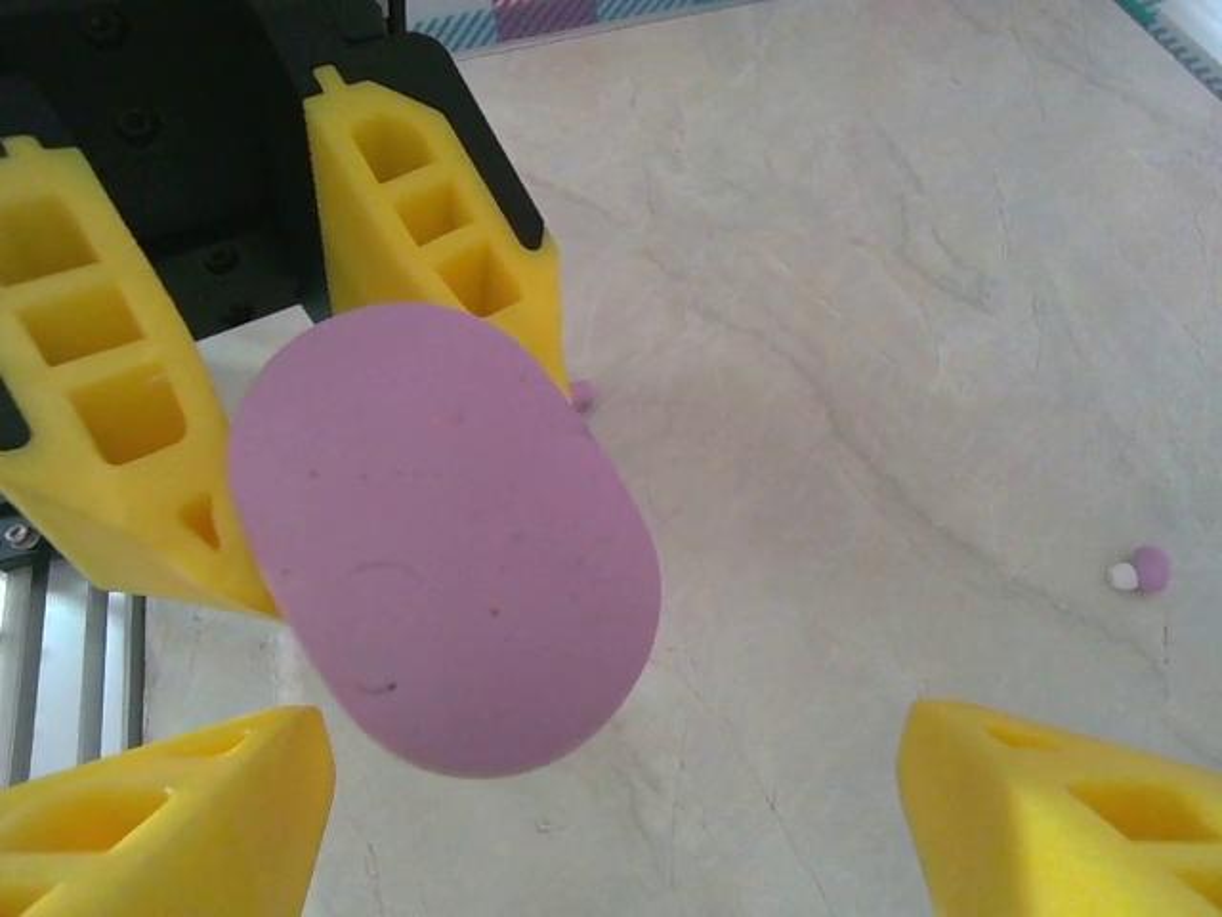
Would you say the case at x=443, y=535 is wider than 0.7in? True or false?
true
